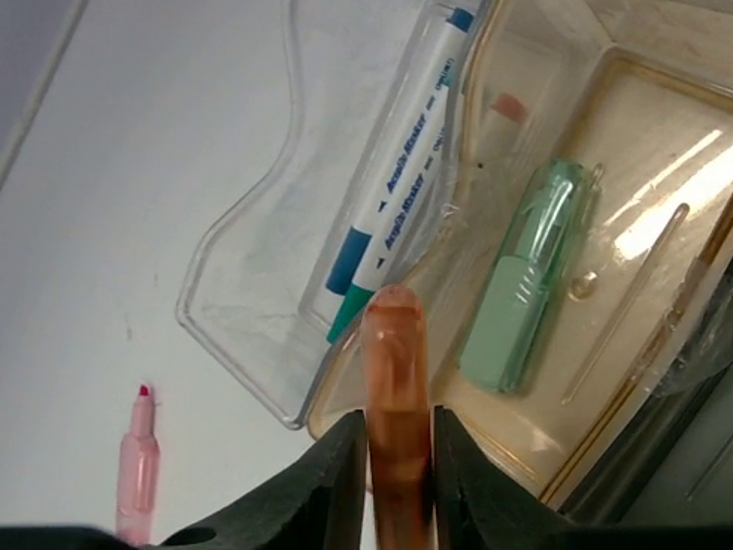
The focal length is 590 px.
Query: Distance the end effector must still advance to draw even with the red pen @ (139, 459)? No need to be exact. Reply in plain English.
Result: It's 9 cm.
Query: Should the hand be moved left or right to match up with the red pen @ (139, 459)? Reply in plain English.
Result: It's left for the red pen @ (139, 459).
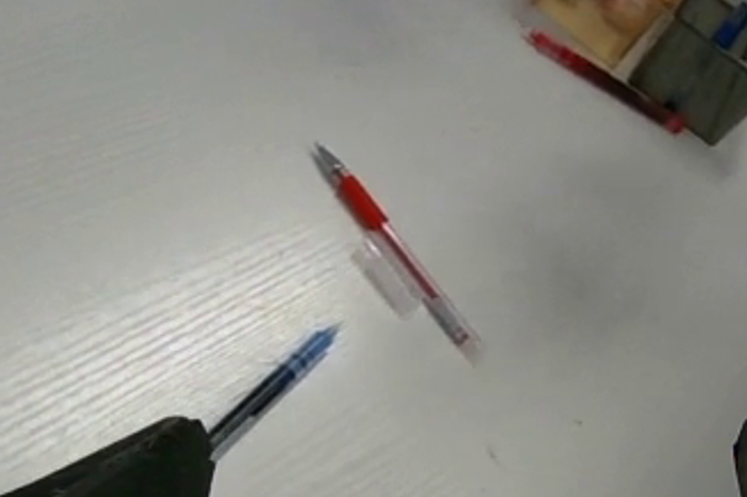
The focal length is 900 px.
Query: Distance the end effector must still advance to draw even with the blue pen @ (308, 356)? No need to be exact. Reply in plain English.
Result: It's 16 cm.
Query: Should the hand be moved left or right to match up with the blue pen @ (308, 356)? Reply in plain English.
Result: It's left for the blue pen @ (308, 356).
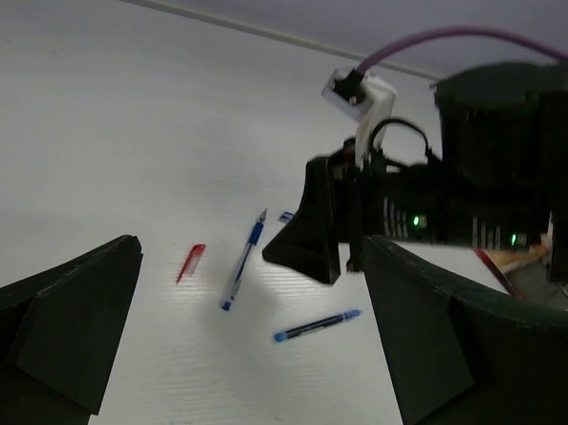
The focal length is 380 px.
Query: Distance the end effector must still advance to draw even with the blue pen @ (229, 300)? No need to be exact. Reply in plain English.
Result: It's 9 cm.
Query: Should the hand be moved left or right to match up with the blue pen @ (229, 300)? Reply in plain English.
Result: It's left for the blue pen @ (229, 300).
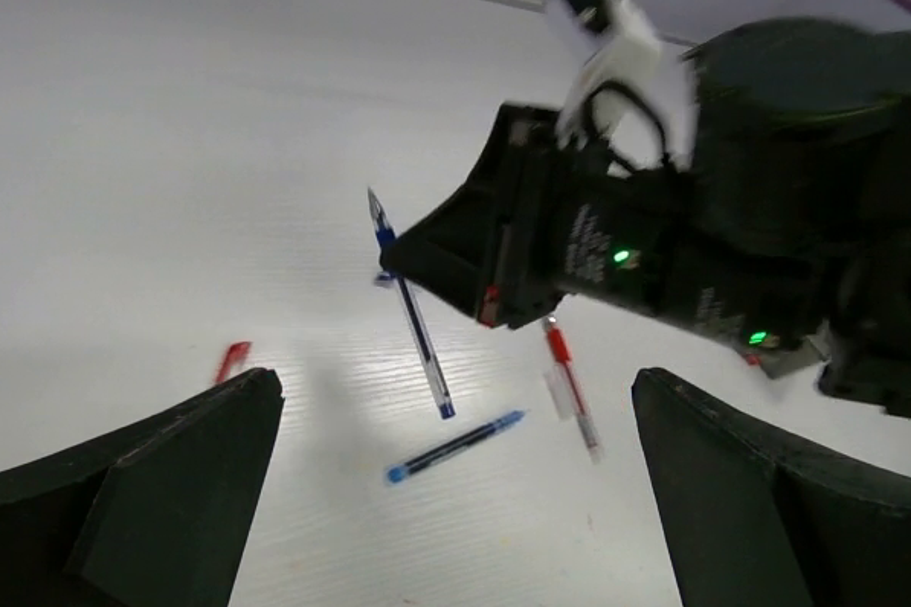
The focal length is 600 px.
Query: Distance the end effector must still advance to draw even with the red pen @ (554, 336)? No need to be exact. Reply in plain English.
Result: It's 22 cm.
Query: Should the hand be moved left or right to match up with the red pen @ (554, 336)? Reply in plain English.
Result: It's right for the red pen @ (554, 336).
